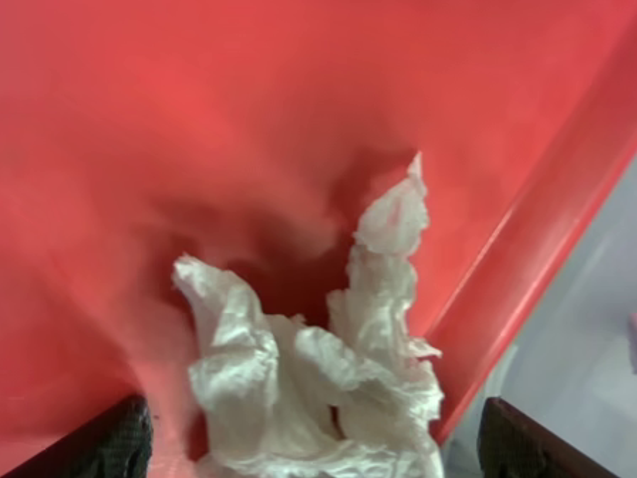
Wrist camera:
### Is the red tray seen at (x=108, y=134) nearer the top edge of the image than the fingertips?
yes

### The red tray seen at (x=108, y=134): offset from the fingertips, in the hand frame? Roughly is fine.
3 centimeters left; 6 centimeters up; 1 centimeter forward

